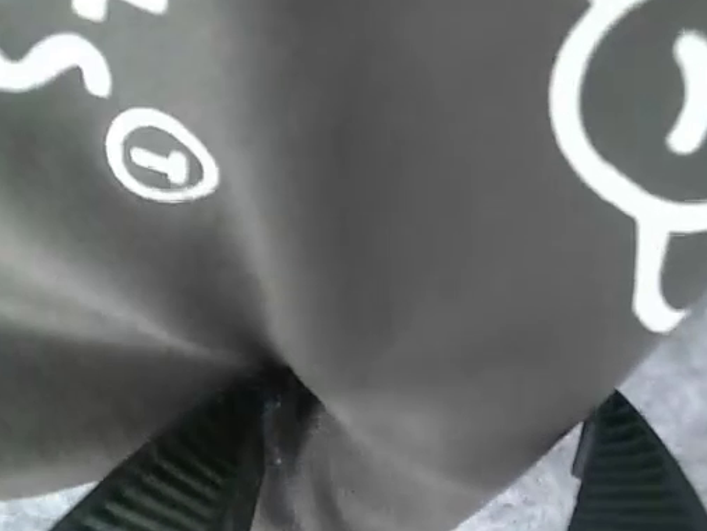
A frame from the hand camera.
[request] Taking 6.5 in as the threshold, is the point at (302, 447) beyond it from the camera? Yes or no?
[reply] no
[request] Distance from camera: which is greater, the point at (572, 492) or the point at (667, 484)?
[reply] point at (572, 492)
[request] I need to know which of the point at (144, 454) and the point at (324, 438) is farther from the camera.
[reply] point at (324, 438)
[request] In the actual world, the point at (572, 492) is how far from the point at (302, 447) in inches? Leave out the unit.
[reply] 2.9
